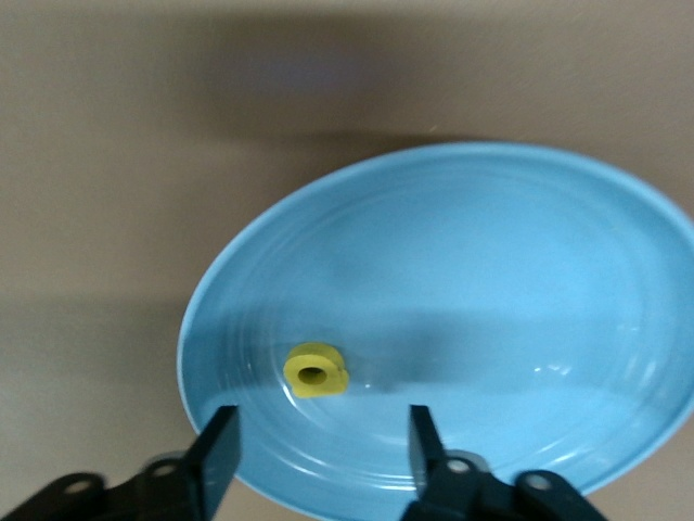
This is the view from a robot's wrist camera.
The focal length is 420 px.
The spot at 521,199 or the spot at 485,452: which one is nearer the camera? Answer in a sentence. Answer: Pretty sure it's the spot at 521,199.
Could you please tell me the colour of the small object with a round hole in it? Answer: The small object with a hole is yellow.
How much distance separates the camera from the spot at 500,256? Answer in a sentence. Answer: The spot at 500,256 sits about 6.0 inches away.
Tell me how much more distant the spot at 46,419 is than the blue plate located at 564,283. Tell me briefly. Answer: 1.9 inches farther.
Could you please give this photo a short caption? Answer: Gripper above a dish holding a small object
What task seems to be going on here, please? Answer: The gripper seems to be either about to pick up the small object in the dish or to have just placed it there.
